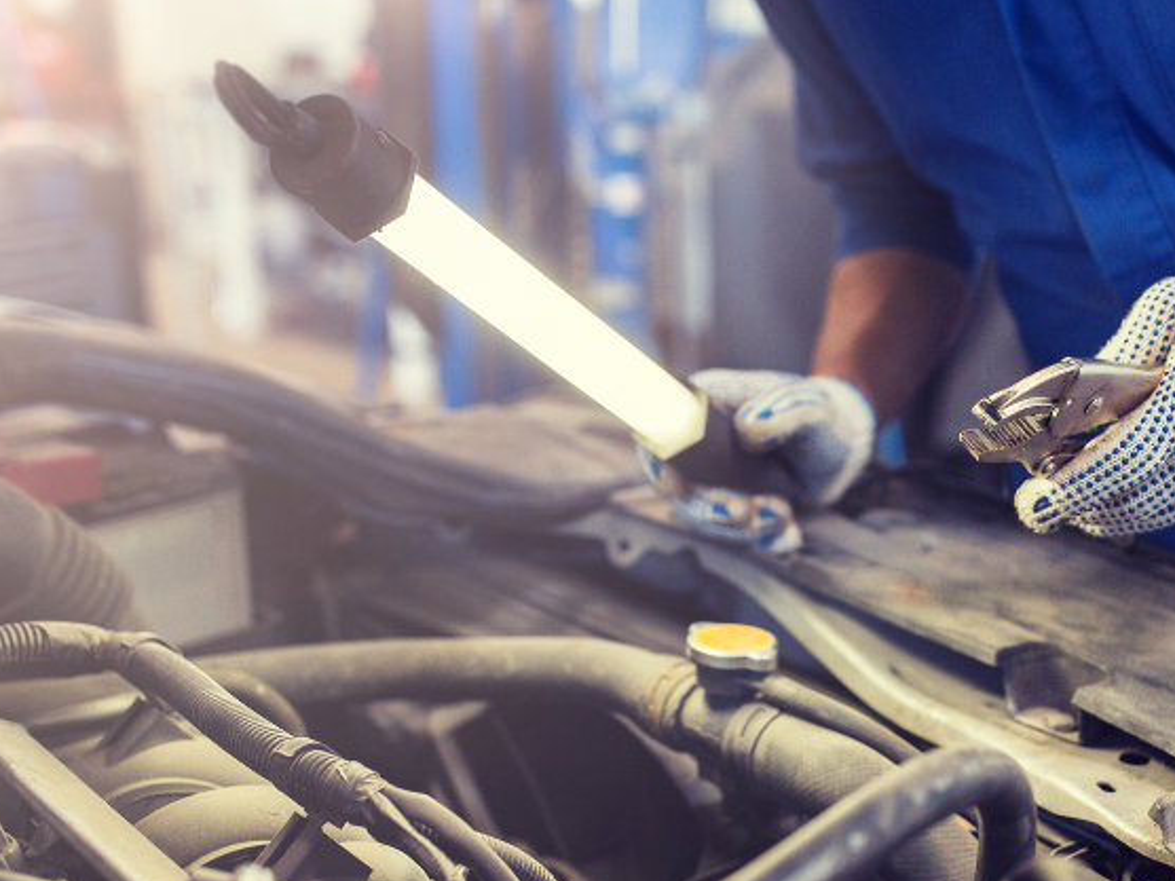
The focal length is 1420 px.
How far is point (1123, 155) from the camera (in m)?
0.813
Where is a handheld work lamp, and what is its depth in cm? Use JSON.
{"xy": [485, 277], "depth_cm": 61.0}
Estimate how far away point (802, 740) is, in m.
0.611
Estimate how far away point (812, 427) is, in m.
0.850
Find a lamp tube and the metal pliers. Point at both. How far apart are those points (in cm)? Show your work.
Lamp tube: at (546, 322), depth ≈ 63.2 cm
Metal pliers: at (1055, 413), depth ≈ 60.8 cm
Difference across the image ≈ 22.6 cm
Depth difference = 63.2 - 60.8 = 2.4 cm
Distance = sqrt(difference across the image^2 + depth difference^2) = sqrt(22.6^2 + 2.4^2) = 22.7 cm
